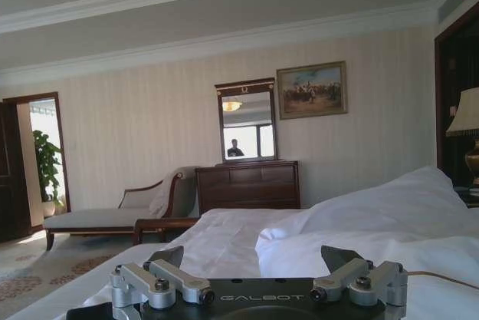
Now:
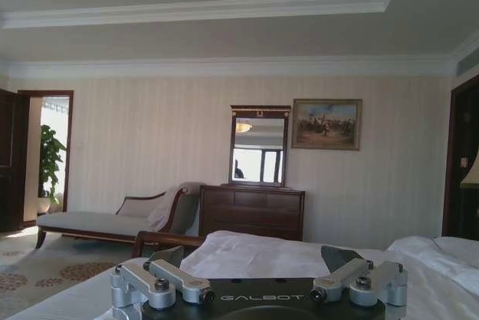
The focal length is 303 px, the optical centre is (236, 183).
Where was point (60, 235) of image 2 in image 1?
[69, 234]
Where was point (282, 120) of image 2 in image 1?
[267, 93]
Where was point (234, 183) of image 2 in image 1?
[228, 162]
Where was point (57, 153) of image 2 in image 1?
[54, 157]
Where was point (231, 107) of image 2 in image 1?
[215, 86]
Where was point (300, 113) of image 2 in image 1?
[285, 84]
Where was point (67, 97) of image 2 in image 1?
[52, 100]
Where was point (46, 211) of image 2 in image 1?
[52, 214]
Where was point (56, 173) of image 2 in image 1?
[55, 176]
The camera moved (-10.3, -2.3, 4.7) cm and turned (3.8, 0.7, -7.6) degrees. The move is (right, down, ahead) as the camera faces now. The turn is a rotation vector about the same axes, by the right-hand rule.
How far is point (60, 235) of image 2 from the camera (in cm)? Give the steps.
In image 1: (69, 234)
Lens distortion: small
Without the rotation = (69, 234) rotated by (-3.8, -0.7, 7.6) degrees = (56, 232)
Shift in x = 56 − 60 = -4 px, too small to triangulate
Depth ≈ 420.6 cm
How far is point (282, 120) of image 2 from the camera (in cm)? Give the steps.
In image 1: (267, 93)
Lens distortion: small
Without the rotation = (267, 93) rotated by (-3.8, -0.7, 7.6) degrees = (273, 119)
Shift in x = 273 − 282 = -9 px, too small to triangulate
Depth ≈ 365.3 cm
